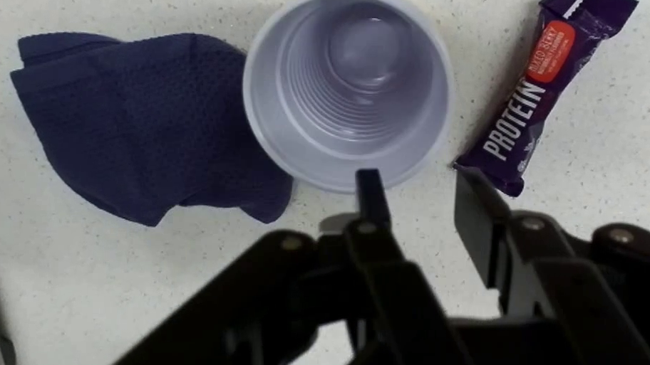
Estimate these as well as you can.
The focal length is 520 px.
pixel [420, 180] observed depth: 0.389 metres
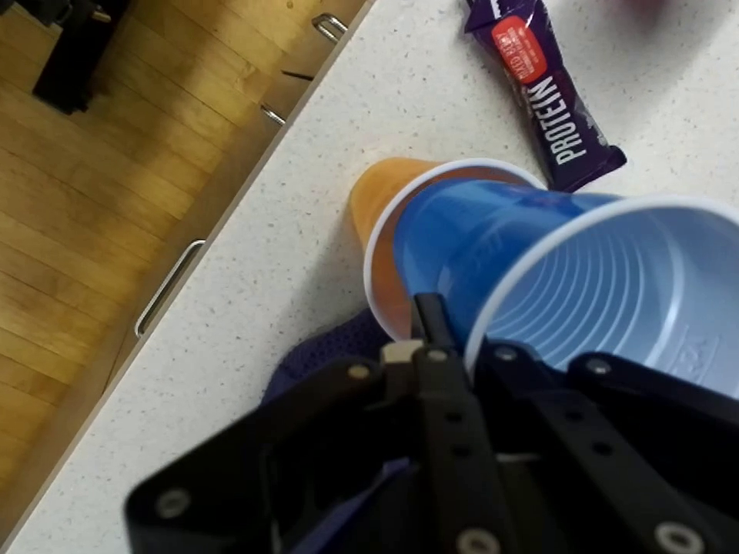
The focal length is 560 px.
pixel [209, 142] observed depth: 1.163 metres
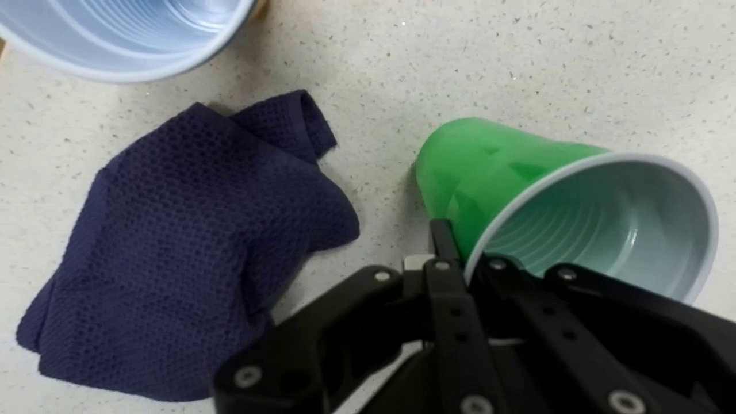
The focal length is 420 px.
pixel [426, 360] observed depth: 0.091 metres
